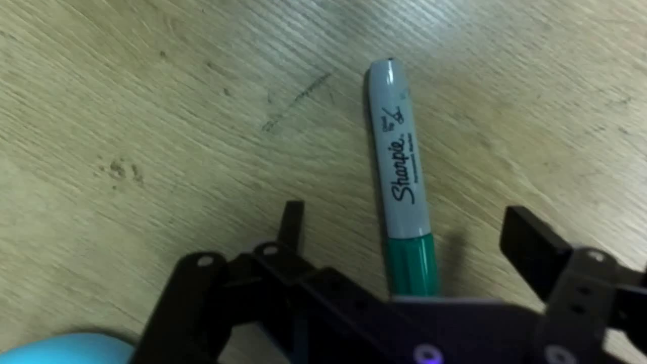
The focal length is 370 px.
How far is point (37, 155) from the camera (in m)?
0.183
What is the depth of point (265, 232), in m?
0.188
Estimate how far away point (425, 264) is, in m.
0.173
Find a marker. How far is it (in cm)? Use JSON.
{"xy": [401, 161], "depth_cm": 17.1}
